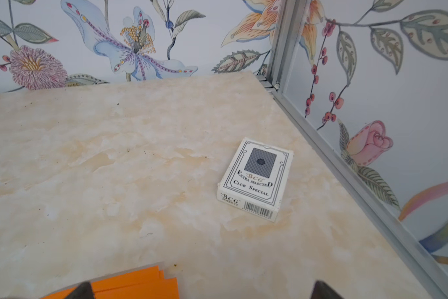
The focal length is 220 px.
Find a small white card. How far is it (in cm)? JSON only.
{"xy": [252, 186], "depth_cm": 24.1}
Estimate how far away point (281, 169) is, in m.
0.258
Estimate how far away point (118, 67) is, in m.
0.430
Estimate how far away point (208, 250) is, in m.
0.208
